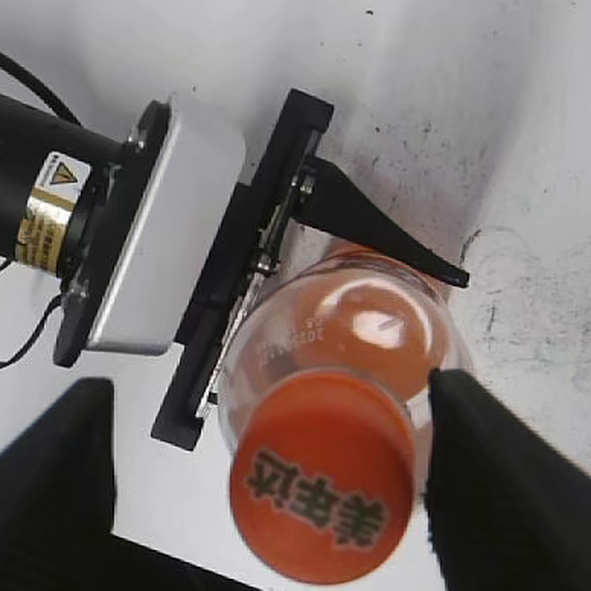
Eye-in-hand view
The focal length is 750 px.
The side offset from the fingertips to the cap near (325,475) works out to 8 millimeters right.
